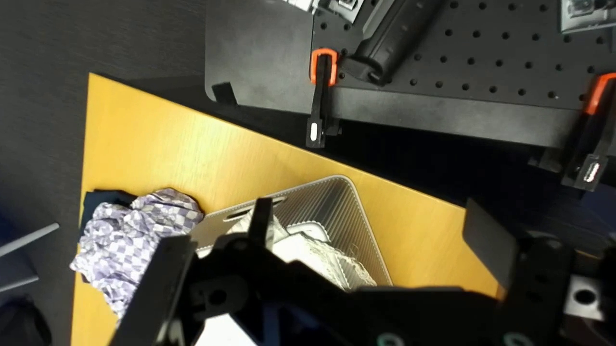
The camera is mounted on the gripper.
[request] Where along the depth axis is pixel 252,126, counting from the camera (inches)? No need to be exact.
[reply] 24 in
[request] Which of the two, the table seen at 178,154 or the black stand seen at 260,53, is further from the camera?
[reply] The table
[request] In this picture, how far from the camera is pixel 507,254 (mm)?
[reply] 129 mm
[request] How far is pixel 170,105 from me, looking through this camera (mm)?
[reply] 585 mm
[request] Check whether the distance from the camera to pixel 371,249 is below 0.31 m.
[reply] No
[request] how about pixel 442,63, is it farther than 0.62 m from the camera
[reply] No
